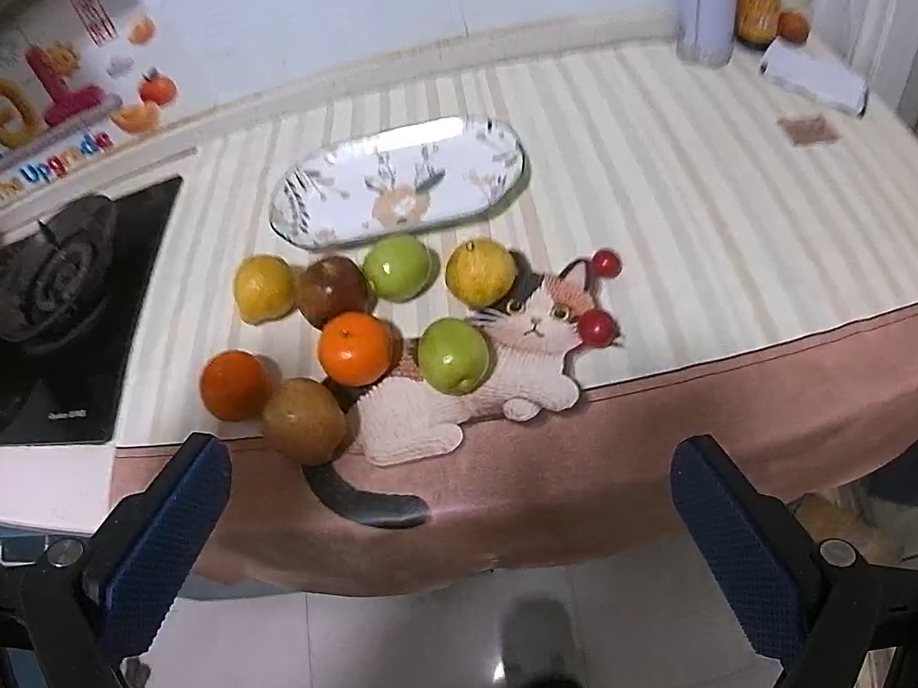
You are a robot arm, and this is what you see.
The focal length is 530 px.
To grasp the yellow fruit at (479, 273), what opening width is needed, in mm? 57 mm
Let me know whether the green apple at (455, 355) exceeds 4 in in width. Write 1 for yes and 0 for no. 0
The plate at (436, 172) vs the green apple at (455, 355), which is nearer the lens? The green apple
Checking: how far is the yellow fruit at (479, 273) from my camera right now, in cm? 43.3 cm
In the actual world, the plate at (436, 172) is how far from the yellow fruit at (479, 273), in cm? 18.2 cm
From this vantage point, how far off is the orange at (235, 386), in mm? 419 mm
